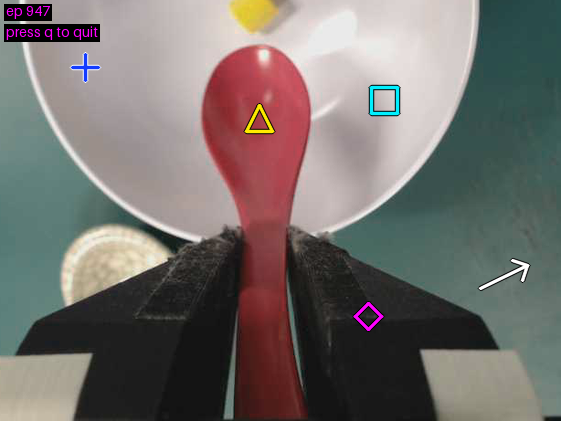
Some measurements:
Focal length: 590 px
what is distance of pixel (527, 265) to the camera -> 274 mm
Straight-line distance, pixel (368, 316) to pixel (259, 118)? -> 104 mm
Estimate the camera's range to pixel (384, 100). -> 218 mm
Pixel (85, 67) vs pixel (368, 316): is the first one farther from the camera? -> yes
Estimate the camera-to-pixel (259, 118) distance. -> 177 mm
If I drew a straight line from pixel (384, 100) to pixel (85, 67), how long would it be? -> 110 mm
